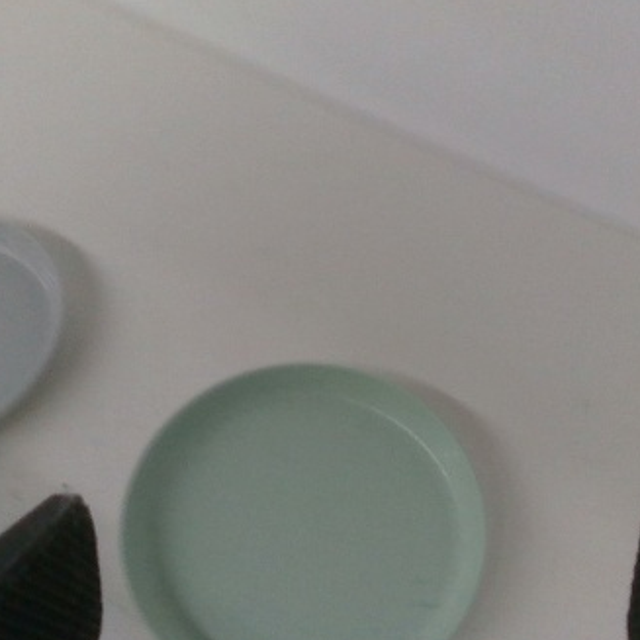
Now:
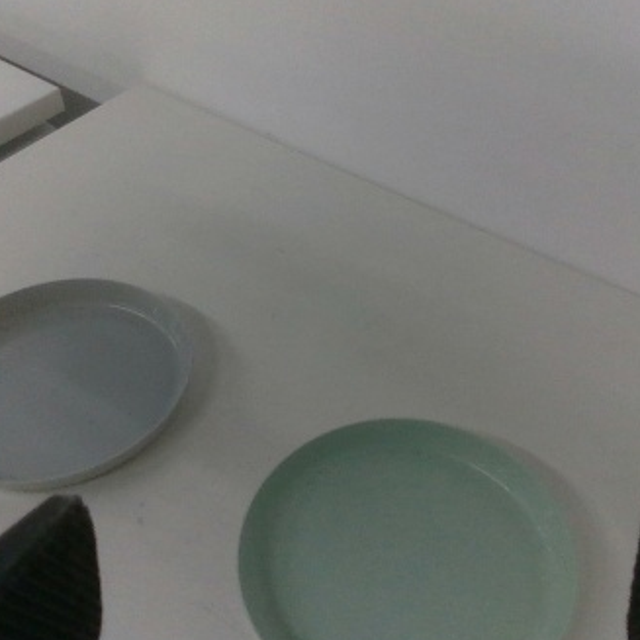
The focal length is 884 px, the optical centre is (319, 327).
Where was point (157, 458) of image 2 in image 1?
[31, 420]
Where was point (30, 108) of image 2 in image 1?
out of view
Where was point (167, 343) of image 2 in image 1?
[39, 284]
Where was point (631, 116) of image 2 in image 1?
[547, 7]
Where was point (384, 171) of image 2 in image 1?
[282, 67]
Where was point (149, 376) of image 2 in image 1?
[20, 324]
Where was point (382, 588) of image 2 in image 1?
[281, 554]
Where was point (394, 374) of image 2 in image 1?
[293, 309]
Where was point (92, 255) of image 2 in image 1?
out of view
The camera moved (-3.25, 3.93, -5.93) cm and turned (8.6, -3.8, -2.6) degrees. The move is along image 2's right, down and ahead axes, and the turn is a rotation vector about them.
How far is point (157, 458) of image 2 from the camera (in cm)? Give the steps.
Same point in image 1: (31, 420)
Lens distortion: small
Corrected for the turn = (31, 420) rotated by (-8.6, 3.8, 2.6) degrees = (81, 542)
Disparity in y = 542 − 458 = 84 px
Pixels from centre = 542 − 327 = 215 px
Depth = (focal length × move down − pixels from centre × move ahead) / disparity = (884 × 3.93 − 215 × (-5.93)) / 84 = (3474.12 − (-1274.95)) / 84 = 4749.07 / 84 = 56.5 cm
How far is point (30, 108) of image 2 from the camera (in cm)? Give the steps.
Same point in image 1: out of view, so can't triangulate
Estimated depth ≈ 87.6 cm
